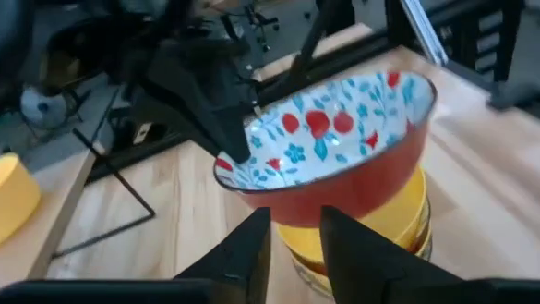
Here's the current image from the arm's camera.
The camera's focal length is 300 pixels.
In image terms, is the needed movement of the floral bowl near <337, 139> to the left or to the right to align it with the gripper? left
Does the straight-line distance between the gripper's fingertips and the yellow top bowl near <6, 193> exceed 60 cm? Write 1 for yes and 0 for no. 0
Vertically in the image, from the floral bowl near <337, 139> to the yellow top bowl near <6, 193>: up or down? down
